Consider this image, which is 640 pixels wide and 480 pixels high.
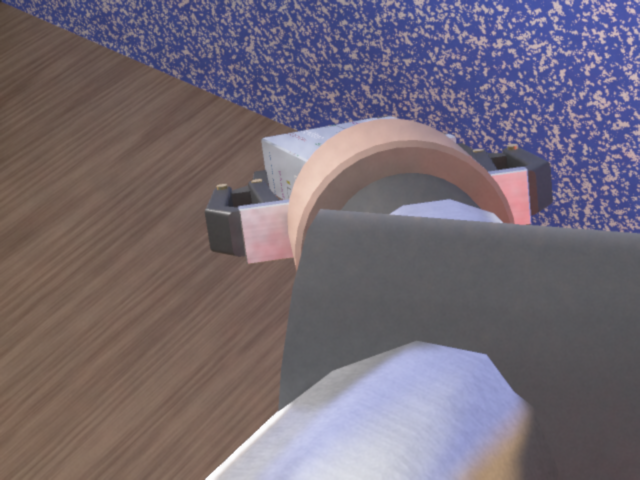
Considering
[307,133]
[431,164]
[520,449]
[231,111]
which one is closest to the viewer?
[520,449]

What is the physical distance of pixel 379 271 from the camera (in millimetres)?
246

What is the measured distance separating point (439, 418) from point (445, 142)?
189 mm

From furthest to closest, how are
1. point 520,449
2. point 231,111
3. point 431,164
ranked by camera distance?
point 231,111 → point 431,164 → point 520,449

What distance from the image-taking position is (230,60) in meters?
0.766

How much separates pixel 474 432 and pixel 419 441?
0.53 inches

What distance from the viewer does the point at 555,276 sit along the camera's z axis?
243 millimetres

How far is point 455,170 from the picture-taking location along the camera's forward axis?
38.4 centimetres

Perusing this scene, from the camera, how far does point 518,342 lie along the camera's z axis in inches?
9.20

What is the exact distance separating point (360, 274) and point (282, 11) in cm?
48.4

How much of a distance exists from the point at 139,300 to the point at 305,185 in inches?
10.77

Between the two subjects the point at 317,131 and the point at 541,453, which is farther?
the point at 317,131

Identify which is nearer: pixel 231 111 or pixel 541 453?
pixel 541 453

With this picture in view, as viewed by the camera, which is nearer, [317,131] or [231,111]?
[317,131]

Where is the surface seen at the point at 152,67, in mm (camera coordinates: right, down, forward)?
(-123, -126, 828)

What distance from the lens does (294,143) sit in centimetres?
53.6

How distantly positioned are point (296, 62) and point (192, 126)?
94 millimetres

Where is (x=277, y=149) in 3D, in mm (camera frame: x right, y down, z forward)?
(-20, -43, 536)

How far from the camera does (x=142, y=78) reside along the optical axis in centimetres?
81.8

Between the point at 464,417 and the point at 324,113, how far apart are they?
530mm

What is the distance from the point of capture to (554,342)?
0.764 ft

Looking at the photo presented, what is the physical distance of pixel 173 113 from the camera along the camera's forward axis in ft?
2.575

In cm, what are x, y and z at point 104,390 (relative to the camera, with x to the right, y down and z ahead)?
(-11.5, 8.1, 60.5)
